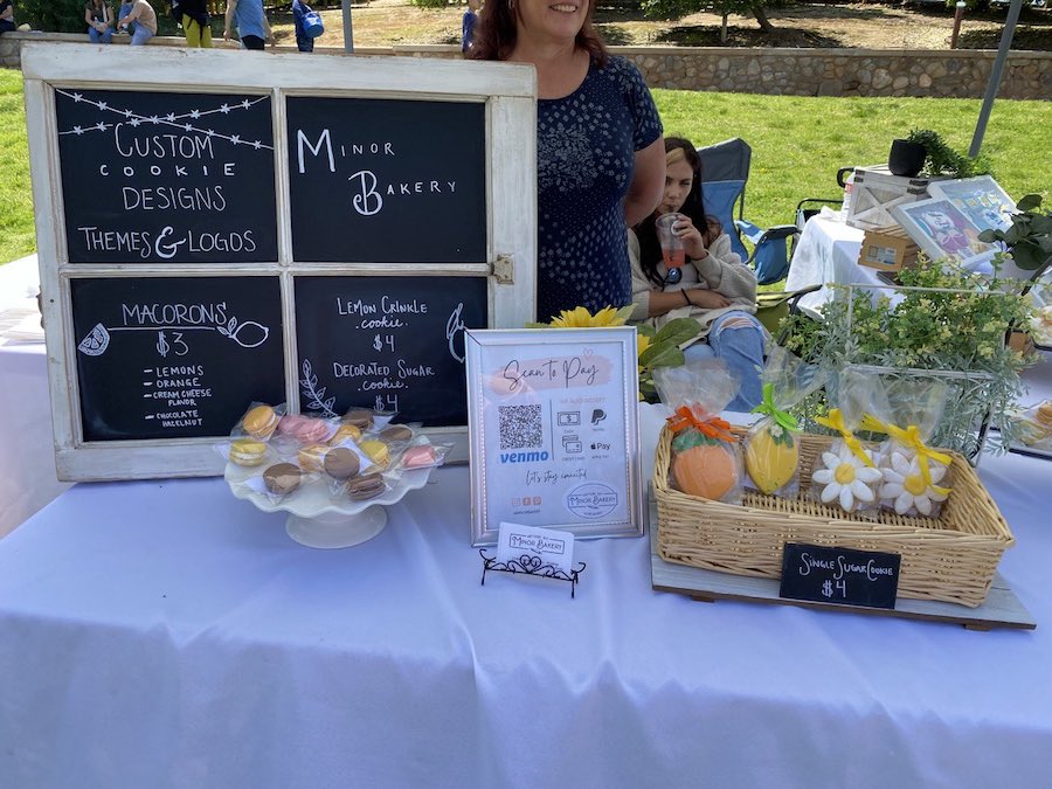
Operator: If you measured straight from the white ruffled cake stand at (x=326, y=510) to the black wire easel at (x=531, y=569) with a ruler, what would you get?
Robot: Straight line: 26.3 centimetres.
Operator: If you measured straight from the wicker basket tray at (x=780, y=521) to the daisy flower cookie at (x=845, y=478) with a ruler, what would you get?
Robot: Straight line: 14.2 centimetres.
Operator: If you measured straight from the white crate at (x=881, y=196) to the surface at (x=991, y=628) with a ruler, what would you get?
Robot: Straight line: 251.0 centimetres.
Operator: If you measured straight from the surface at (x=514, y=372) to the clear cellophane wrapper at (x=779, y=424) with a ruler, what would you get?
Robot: Straight line: 34.6 centimetres.
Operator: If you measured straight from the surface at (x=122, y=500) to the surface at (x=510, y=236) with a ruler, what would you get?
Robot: Straight line: 63.8 centimetres.
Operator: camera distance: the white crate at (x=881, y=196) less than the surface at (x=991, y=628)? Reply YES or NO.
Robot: NO.
